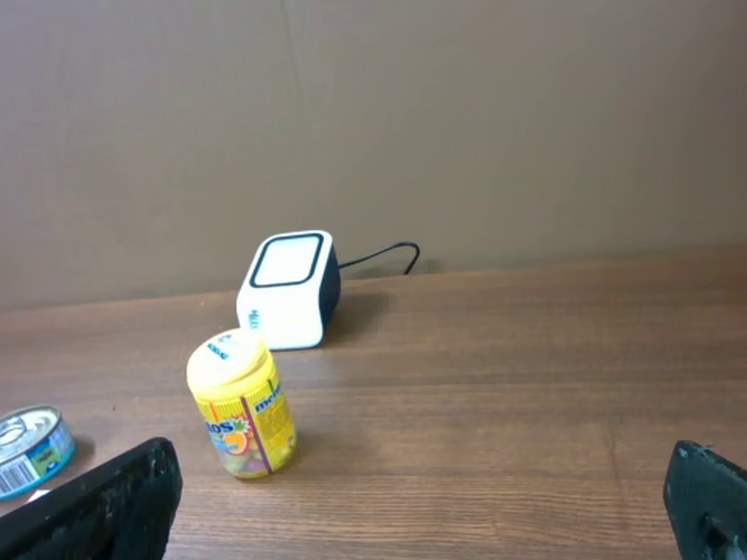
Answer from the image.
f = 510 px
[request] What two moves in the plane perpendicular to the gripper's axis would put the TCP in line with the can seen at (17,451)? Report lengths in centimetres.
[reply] 30.6 centimetres to the left / 20.4 centimetres down
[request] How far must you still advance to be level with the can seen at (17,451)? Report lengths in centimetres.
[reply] about 21.4 centimetres
